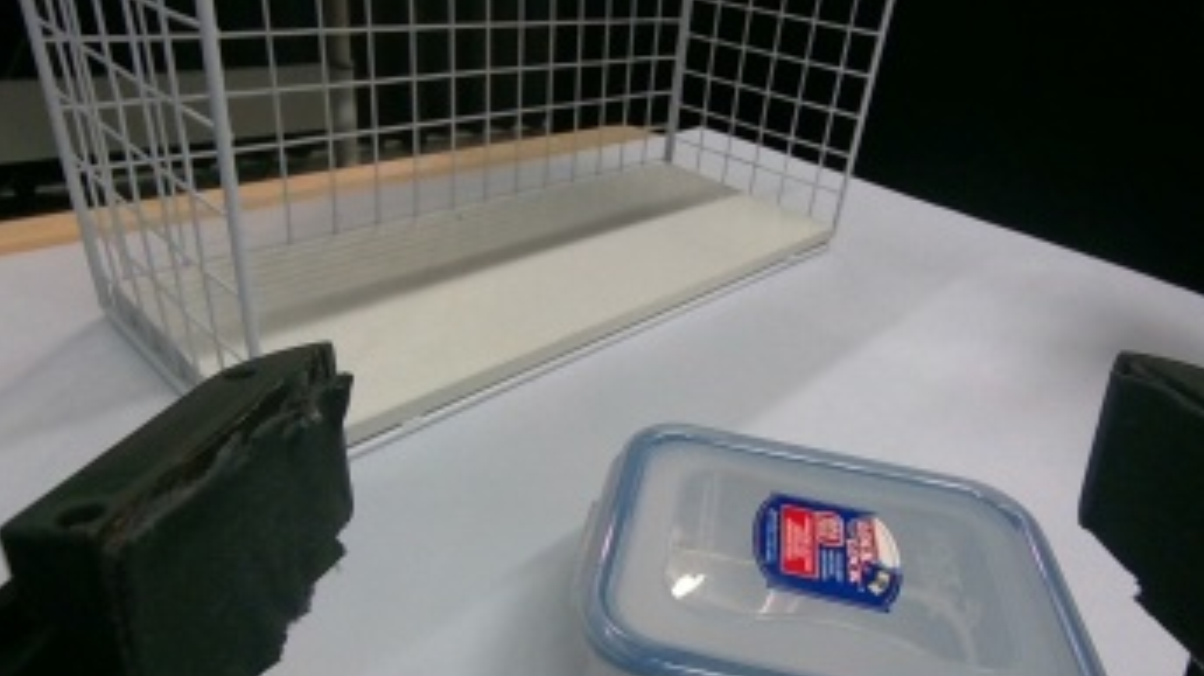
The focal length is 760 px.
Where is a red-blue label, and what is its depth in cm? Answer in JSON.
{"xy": [838, 583], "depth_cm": 18.8}
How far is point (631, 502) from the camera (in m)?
0.206
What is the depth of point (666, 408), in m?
0.337
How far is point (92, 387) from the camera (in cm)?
29.8
